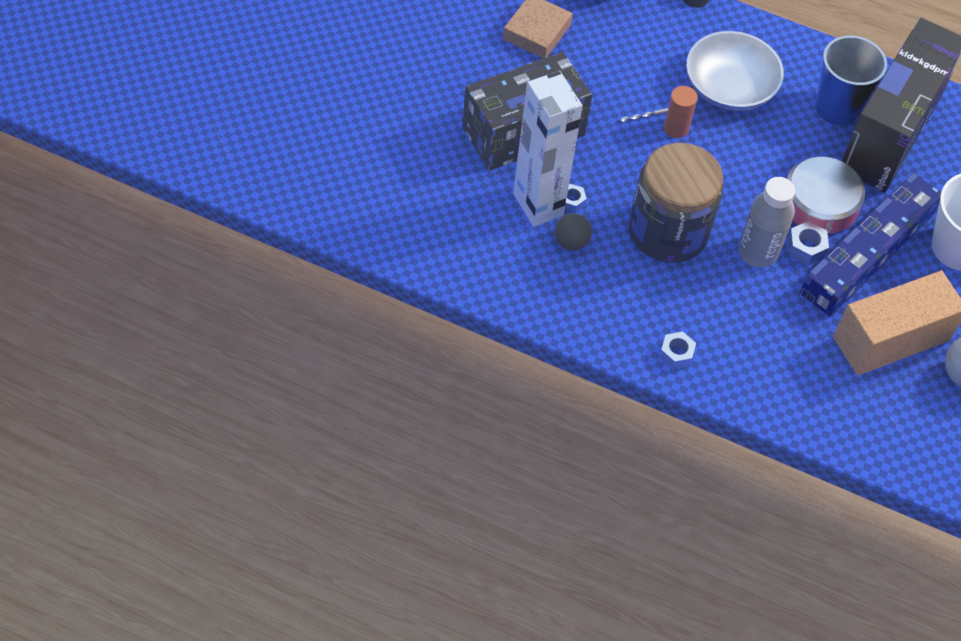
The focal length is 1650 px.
### Estimate depth: the box @ (871, 245).
(A) 1.04 m
(B) 0.37 m
(C) 1.74 m
(D) 0.62 m
C

### Is it pixel (797, 498) or the jar @ (676, 203) that's farther from the camera?
(A) pixel (797, 498)
(B) the jar @ (676, 203)
A

### What's the camera's distance to the nut @ (578, 194)?
(A) 3.06 m
(B) 1.79 m
B

### How far into the scene is pixel (731, 107), counting from the camera?
(A) 0.38 m
(B) 0.64 m
(C) 1.08 m
(D) 1.84 m
D

### camera to pixel (779, 233) distance pls
(A) 1.13 m
(B) 1.71 m
B

